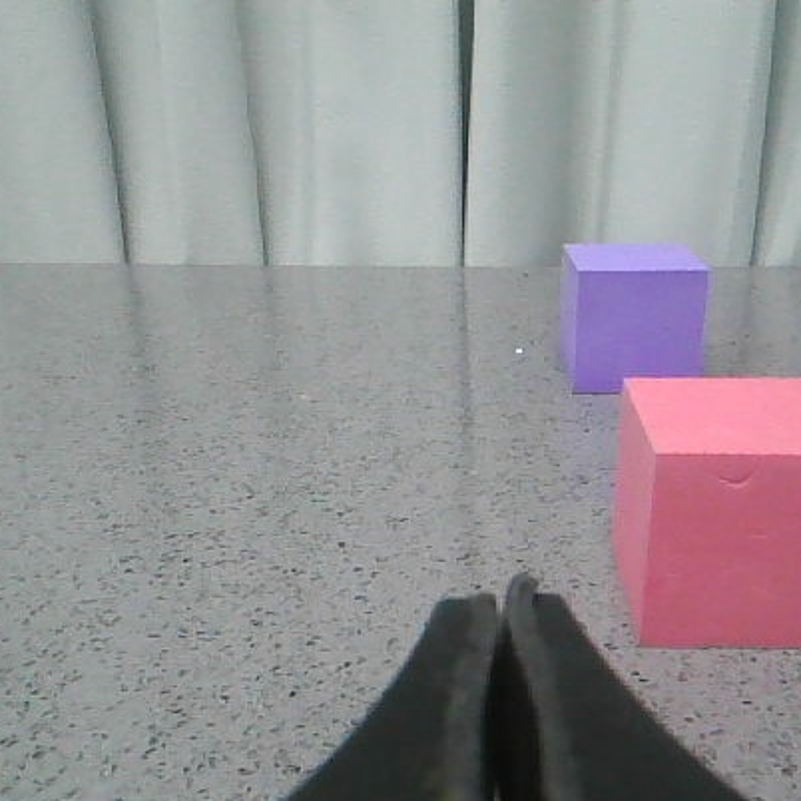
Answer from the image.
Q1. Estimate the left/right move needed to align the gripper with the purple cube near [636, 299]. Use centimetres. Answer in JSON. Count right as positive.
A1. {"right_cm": 6.9}

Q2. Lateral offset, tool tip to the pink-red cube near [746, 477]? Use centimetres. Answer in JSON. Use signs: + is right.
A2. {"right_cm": 6.7}

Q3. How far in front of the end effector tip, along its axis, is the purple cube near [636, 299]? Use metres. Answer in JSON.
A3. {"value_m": 0.344}

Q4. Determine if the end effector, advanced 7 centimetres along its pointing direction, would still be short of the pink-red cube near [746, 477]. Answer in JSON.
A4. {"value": true}

